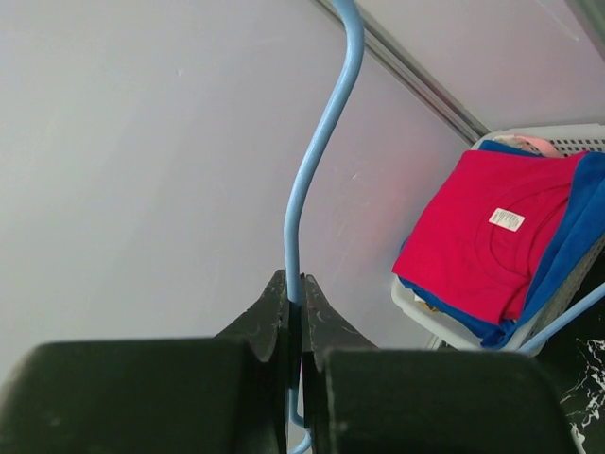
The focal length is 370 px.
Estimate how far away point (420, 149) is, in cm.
65.2
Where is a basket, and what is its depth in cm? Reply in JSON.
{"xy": [570, 139], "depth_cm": 52.2}
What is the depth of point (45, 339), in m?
0.48
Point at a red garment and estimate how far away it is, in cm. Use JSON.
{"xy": [475, 264], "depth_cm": 52.7}
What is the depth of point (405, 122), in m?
0.63
